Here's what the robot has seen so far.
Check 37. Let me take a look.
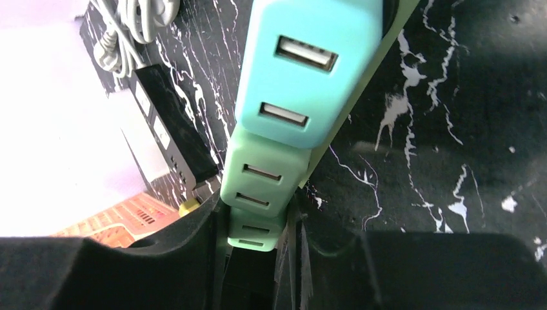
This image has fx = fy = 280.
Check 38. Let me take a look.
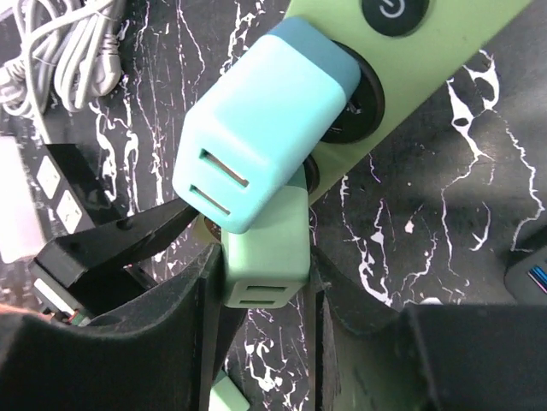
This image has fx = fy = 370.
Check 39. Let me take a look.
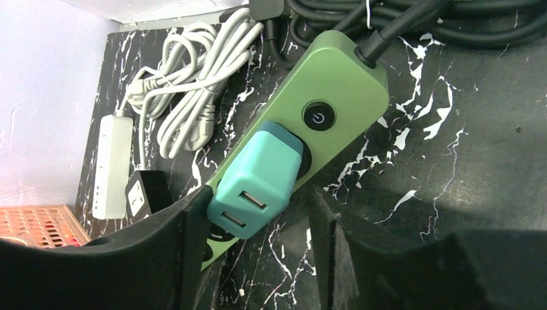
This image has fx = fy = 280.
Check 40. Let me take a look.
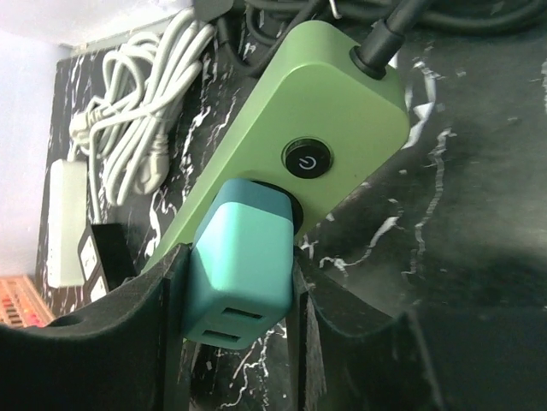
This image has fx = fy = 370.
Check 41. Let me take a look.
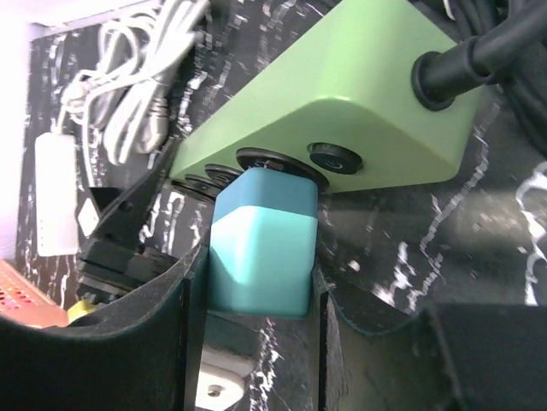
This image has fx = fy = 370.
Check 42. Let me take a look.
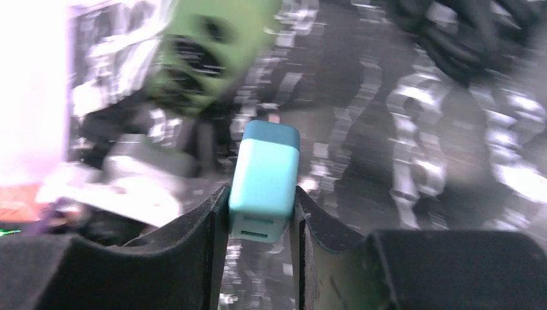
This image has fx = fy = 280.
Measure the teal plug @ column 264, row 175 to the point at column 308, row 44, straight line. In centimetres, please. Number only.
16.1
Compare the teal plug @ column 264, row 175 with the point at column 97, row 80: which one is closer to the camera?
teal plug @ column 264, row 175
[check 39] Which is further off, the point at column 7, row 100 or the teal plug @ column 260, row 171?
point at column 7, row 100
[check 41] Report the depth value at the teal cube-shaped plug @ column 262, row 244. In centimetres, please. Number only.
12.2
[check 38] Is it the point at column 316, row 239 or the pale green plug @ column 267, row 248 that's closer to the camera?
pale green plug @ column 267, row 248
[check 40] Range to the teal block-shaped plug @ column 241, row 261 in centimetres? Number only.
11.0
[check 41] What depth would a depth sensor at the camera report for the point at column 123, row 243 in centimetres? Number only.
18.9
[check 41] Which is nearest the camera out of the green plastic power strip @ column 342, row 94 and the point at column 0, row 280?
green plastic power strip @ column 342, row 94
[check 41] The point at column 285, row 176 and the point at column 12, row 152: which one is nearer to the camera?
point at column 285, row 176
